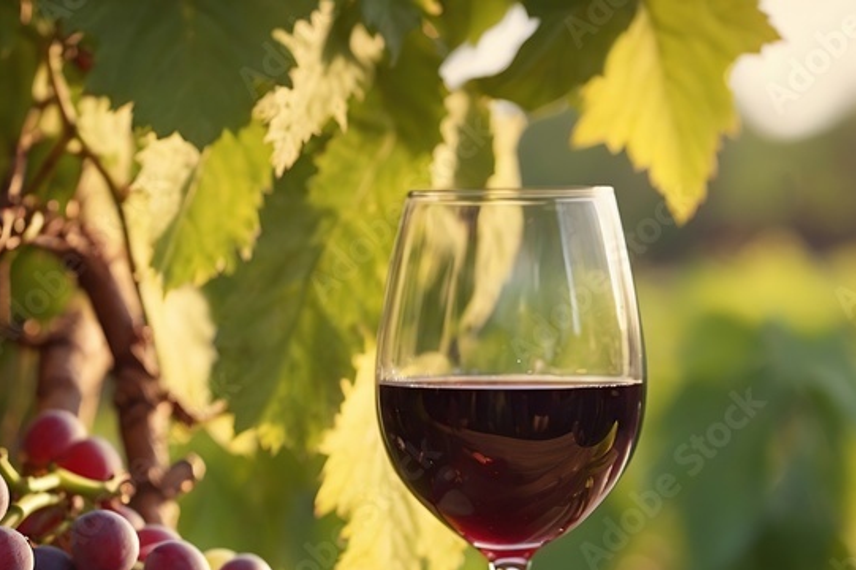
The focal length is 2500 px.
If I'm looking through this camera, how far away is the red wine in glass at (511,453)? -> 82.5 cm.
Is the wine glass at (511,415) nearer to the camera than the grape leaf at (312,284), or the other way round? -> The wine glass, I think.
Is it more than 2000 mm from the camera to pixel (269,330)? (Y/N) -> N
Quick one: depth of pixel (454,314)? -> It's roughly 85.4 cm from the lens.
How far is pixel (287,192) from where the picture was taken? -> Around 94.5 cm.
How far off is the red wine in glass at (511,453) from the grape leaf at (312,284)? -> They're about 15.4 cm apart.
